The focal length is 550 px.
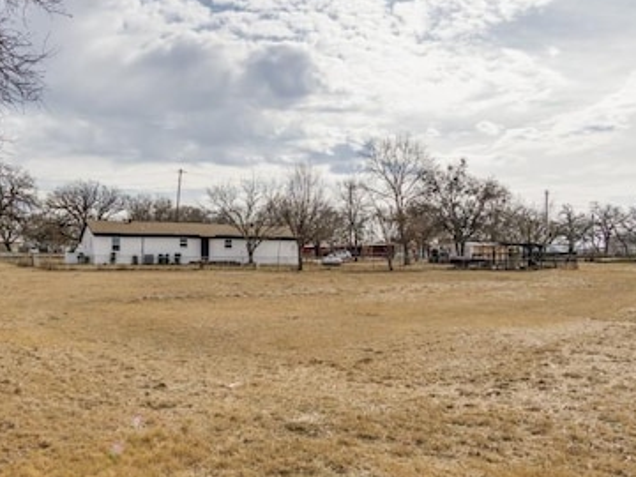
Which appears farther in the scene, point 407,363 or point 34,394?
point 407,363

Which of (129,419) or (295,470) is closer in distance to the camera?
(295,470)

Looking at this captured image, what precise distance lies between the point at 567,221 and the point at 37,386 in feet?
285

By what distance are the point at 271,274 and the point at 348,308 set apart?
19.5 metres

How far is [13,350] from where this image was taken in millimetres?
10181

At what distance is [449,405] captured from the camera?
7.62 metres

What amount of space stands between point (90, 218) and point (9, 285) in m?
42.9

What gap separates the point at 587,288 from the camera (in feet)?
98.9

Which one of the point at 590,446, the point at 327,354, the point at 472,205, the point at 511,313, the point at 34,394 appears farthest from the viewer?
the point at 472,205

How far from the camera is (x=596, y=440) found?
20.8 feet

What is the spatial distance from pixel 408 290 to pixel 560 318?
36.7ft

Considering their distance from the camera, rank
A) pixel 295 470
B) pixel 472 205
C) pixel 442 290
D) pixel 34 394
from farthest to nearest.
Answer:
pixel 472 205
pixel 442 290
pixel 34 394
pixel 295 470

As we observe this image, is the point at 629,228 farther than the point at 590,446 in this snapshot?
Yes

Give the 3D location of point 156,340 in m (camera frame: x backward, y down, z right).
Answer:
(-12.38, 2.40, -3.81)

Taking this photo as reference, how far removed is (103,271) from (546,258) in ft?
137

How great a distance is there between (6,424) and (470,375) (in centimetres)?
719

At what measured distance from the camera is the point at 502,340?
13217 millimetres

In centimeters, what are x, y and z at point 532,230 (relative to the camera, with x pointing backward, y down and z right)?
(-7698, -59, 2756)

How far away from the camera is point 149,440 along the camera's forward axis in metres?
5.77

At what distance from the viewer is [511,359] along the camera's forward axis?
35.7 feet

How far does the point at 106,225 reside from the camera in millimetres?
50636

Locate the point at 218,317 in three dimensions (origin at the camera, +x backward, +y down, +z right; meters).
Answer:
(-16.73, 2.47, -3.14)

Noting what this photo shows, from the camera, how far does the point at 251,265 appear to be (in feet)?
166
